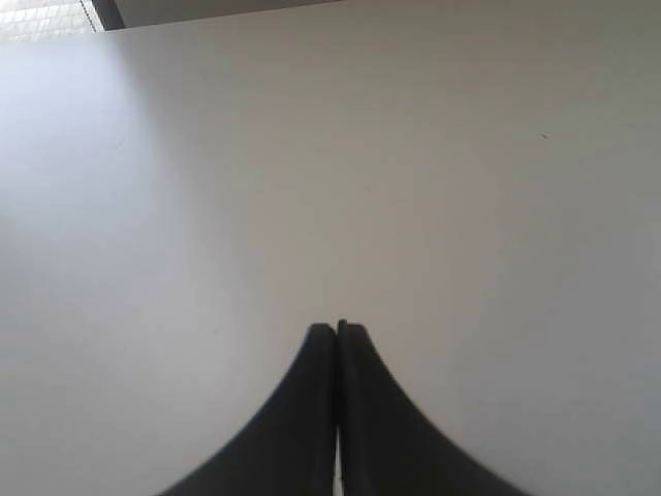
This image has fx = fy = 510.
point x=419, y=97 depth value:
44.8 centimetres
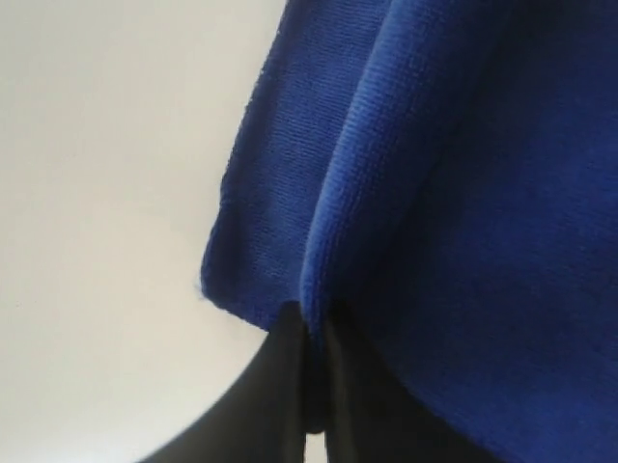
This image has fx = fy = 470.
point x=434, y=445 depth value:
6.2 centimetres
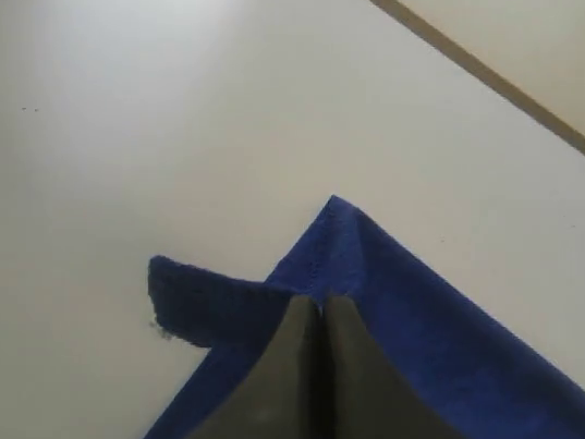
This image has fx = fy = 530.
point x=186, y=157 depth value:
38.0 centimetres
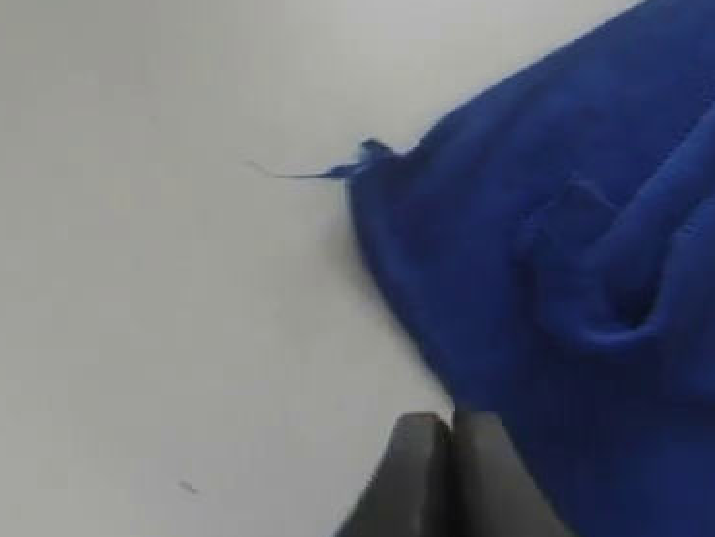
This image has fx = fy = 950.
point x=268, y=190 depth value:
34.0 centimetres
